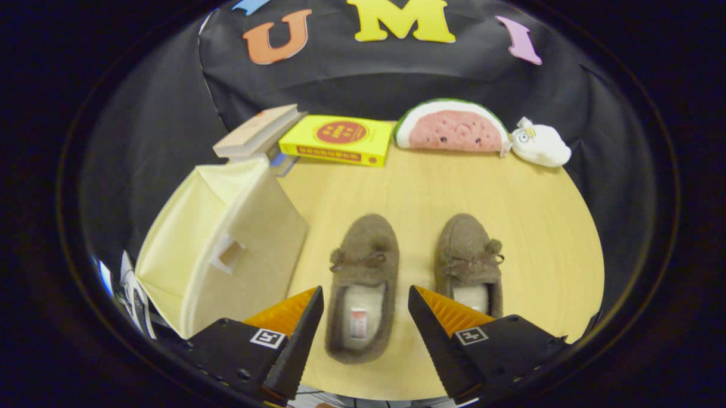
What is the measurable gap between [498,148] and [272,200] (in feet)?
1.746

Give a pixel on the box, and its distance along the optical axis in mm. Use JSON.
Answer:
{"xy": [222, 248], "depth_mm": 151}

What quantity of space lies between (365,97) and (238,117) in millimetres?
676

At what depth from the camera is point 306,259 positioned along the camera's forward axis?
11.46 inches

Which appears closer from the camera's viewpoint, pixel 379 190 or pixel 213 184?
pixel 213 184

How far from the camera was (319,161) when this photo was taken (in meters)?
0.480

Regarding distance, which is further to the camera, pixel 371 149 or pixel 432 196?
pixel 371 149

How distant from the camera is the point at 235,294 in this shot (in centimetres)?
15.5

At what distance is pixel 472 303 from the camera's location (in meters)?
0.161

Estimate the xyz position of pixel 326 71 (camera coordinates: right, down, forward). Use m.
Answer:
(-0.150, -0.594, 0.561)

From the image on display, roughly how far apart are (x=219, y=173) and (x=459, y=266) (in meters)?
0.363

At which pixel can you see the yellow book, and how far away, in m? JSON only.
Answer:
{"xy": [337, 140], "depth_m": 0.443}

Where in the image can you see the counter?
(537, 224)

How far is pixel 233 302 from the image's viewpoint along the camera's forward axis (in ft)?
0.489

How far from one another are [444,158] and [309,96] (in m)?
0.612

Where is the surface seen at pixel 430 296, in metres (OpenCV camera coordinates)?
(0.049, 0.079, 0.119)

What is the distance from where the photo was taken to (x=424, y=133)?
415 mm

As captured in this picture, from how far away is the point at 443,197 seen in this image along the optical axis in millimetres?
359

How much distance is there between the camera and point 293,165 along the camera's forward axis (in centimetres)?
47.8
